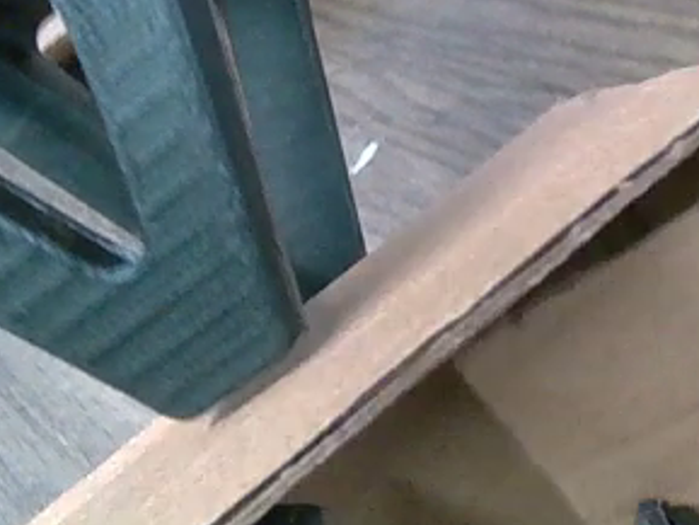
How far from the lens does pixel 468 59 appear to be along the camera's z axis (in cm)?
26.5

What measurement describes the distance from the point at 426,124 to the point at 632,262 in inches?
6.76

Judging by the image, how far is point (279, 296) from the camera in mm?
86

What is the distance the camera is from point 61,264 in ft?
0.281

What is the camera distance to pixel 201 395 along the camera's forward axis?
0.089m

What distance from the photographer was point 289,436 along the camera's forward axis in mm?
72

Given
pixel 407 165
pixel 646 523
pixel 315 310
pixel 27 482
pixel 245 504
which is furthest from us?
pixel 407 165

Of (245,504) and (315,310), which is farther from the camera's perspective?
(315,310)

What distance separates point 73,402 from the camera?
23.4 centimetres

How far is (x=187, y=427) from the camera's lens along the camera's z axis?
0.102m

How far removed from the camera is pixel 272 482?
6.8 centimetres

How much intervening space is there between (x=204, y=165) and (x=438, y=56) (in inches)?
7.85

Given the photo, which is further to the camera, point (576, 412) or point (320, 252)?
point (320, 252)

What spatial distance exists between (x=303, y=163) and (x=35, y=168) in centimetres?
3.7

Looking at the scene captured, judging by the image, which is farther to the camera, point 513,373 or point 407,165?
point 407,165

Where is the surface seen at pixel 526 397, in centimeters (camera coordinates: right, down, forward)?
(1.7, 1.3, 8.8)

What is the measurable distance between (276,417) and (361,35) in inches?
9.00

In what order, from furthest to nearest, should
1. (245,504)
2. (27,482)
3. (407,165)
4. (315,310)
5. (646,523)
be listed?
(407,165), (27,482), (315,310), (646,523), (245,504)

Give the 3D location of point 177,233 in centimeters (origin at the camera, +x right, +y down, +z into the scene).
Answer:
(-1.5, -0.3, 8.4)

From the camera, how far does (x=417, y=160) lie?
0.805 ft

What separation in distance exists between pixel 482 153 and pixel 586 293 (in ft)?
0.508

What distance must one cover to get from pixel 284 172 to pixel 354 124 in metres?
0.143

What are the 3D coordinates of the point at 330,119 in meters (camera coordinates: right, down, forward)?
(-0.002, -0.019, 0.124)
